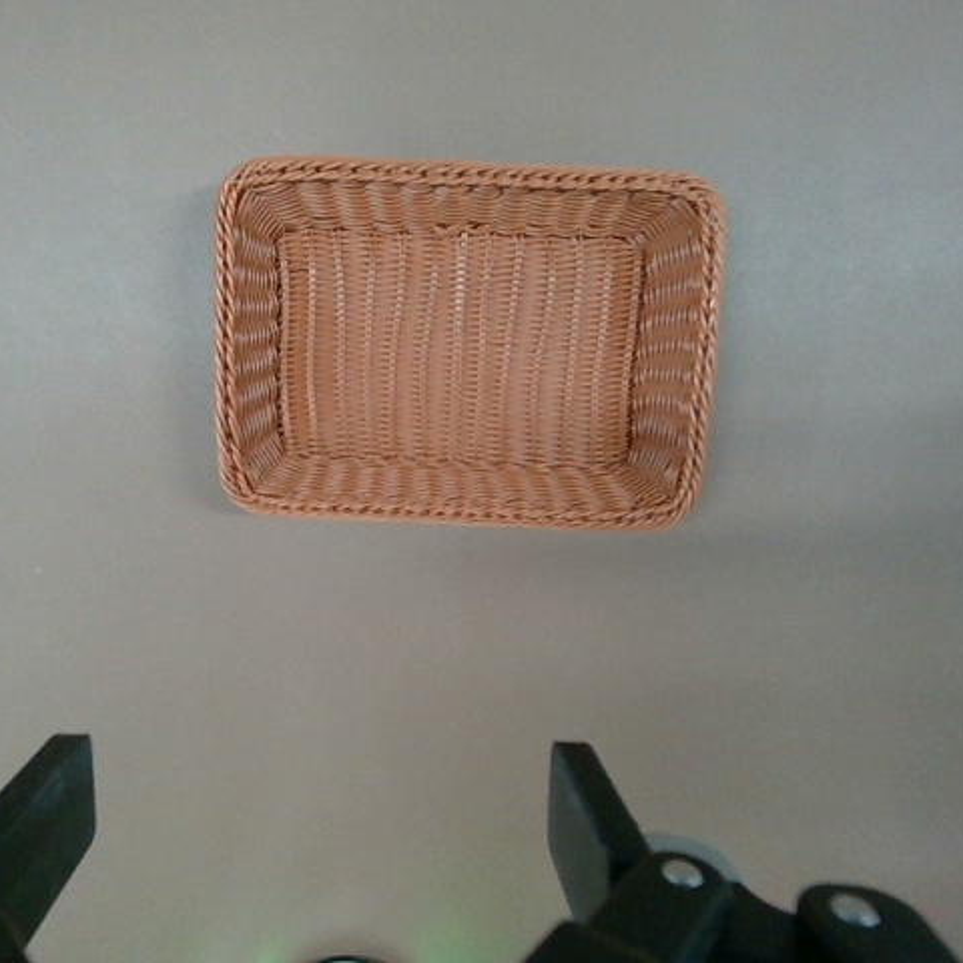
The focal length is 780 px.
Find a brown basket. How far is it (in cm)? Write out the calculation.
Pixel: (456, 342)
Edge pixels: (218, 332), (713, 354)
Apparent size = √((713 - 218)² + (354 - 332)²) = 495 px
Physical size ≈ 34.3 cm
Depth = focal length · physical size / apparent size = 780 · 34.3 / 495 = 54.0 cm
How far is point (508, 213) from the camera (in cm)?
55.9
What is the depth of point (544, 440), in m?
0.611
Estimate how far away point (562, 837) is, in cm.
13.8
